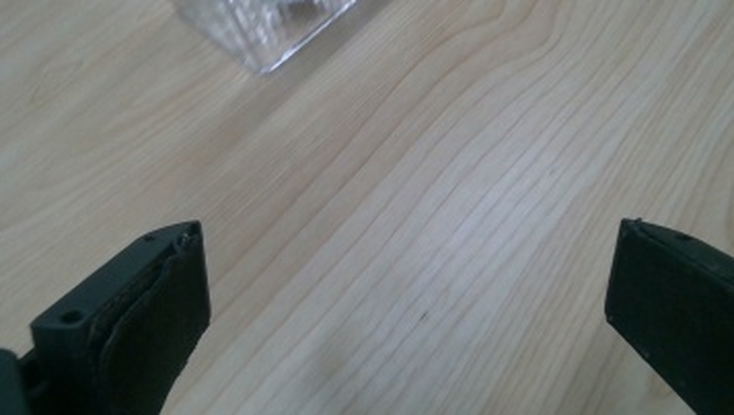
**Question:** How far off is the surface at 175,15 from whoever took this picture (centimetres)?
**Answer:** 23.4 centimetres

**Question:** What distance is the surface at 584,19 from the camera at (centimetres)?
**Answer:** 19.2 centimetres

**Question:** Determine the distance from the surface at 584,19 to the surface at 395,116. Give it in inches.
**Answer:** 3.6 inches

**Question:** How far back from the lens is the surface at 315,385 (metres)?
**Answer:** 0.143 metres

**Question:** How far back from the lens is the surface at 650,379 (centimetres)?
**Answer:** 13.0 centimetres

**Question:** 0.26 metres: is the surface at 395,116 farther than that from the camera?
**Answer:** no

